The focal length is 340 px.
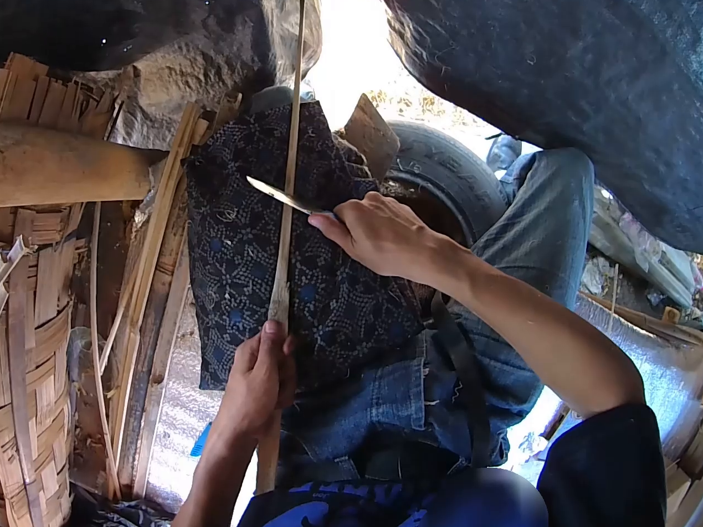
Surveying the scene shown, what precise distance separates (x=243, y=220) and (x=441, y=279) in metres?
0.21

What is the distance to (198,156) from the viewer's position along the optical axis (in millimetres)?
374

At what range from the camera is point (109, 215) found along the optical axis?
492 mm

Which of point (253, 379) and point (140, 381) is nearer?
point (253, 379)

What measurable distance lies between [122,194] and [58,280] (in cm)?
18.1

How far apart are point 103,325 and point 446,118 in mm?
1064

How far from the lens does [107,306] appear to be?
1.645ft

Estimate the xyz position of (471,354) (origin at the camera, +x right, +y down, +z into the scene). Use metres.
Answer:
(0.139, 0.104, 0.363)

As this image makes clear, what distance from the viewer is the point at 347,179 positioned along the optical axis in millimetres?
395

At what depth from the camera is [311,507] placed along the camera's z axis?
227mm

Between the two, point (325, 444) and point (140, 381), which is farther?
point (140, 381)

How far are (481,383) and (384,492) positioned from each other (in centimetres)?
16.1

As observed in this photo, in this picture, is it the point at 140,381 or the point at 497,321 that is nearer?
the point at 497,321

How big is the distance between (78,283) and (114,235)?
0.14m

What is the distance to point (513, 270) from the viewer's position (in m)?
0.40

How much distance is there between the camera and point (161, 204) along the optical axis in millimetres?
437

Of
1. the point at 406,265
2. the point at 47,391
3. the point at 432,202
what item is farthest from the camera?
the point at 432,202

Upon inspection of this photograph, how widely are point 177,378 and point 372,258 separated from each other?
0.41 meters

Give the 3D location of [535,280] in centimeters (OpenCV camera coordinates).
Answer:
(23.2, 2.6, 38.1)

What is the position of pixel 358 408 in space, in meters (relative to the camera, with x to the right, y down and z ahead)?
(0.012, 0.140, 0.308)

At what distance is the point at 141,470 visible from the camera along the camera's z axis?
1.711 feet

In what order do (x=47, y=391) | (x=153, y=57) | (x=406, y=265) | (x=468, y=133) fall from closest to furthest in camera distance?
(x=406, y=265) < (x=47, y=391) < (x=153, y=57) < (x=468, y=133)

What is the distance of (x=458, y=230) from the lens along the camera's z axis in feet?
2.43
